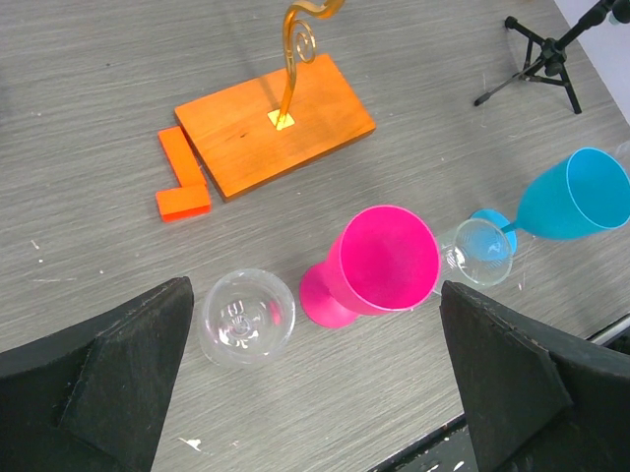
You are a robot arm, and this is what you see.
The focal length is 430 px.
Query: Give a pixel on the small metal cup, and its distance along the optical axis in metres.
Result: I'd need a view that shows the small metal cup, and this one doesn't.
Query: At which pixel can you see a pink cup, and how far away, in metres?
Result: (x=383, y=261), 0.396 m
